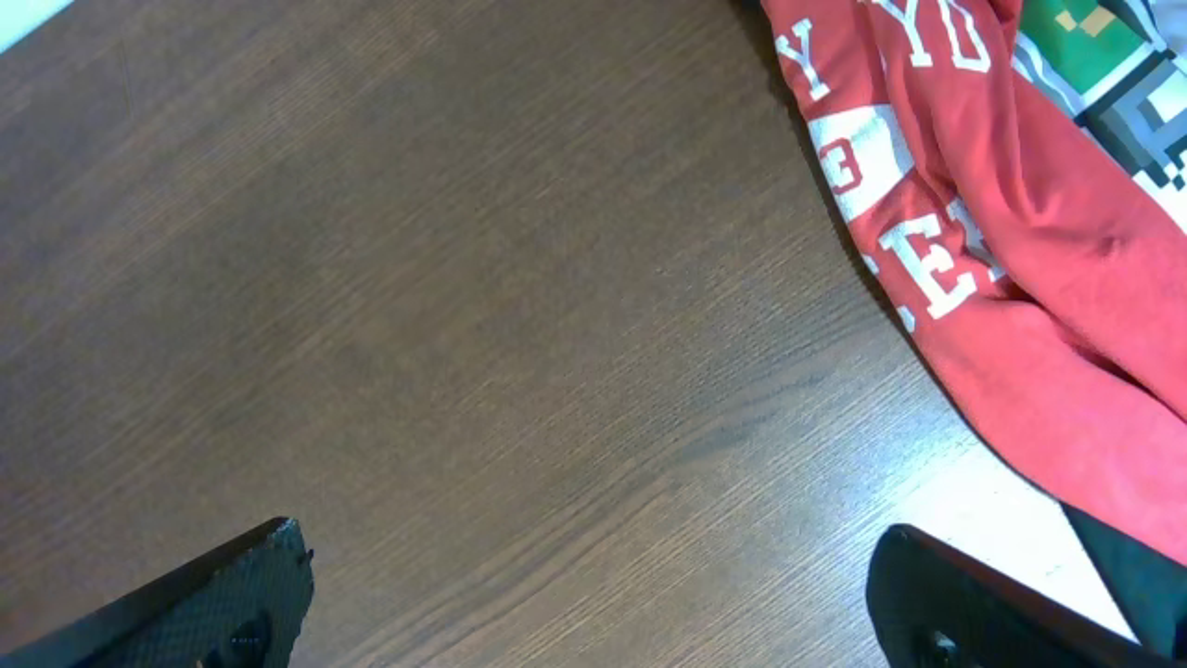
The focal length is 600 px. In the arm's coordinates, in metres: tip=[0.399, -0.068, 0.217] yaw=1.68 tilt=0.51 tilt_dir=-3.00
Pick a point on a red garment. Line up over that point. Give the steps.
Red garment: pixel (1052, 342)
Going straight down, the gripper lands at: (598, 434)
Gap right in the image ≈ 0.225 m
Gap up in the image ≈ 0.047 m
Image right, in the arm's axes = (cos(yaw), sin(yaw)) = (cos(1.68), sin(1.68)) = (-0.109, 0.994)
Image up, in the arm's axes = (-sin(yaw), cos(yaw)) = (-0.994, -0.109)
Move = gap right · image right + gap up · image up = 0.225 · (-0.109, 0.994) + 0.047 · (-0.994, -0.109) = (-0.071, 0.219) m
Target = tip + move = (0.399, -0.068) + (-0.071, 0.219) = (0.328, 0.151) m
Distance to move = √((-0.071)² + 0.219²) = 0.230 m
Lined up before moving (within 0.02 m)? 0.230 ≥ 0.02, so no
